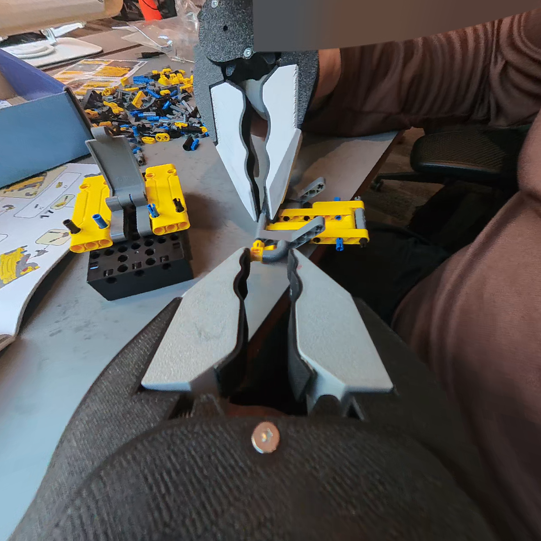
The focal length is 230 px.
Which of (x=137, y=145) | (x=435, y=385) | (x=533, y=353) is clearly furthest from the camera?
(x=137, y=145)

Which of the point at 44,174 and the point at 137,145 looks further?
the point at 137,145

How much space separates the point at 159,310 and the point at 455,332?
195 mm

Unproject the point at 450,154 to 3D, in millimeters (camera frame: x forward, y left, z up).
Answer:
(268, -203, 131)

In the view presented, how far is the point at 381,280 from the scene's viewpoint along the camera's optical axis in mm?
265

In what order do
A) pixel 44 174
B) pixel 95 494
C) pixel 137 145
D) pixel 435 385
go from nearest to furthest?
1. pixel 95 494
2. pixel 435 385
3. pixel 44 174
4. pixel 137 145

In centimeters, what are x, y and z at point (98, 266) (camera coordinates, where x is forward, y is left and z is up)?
(14.3, 10.6, 0.2)

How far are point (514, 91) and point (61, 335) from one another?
47.0cm

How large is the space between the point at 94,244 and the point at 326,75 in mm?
235

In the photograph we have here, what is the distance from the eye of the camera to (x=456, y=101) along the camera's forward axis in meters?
0.276

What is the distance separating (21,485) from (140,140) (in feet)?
0.981

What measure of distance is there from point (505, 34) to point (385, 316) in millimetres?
308

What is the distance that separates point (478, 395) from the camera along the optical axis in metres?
0.130

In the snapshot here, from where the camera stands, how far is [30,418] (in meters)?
0.116

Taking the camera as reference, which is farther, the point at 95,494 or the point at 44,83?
the point at 44,83

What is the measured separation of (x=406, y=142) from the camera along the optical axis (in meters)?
1.636

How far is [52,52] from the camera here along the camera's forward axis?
1.535 feet

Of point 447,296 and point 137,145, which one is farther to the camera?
point 137,145

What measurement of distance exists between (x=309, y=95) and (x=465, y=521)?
0.197 metres

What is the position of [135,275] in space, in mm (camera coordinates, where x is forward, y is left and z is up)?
(144, 84, -3)

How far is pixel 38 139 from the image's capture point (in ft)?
0.716

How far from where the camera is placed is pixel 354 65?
0.762ft

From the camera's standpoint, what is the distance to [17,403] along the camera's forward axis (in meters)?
0.120
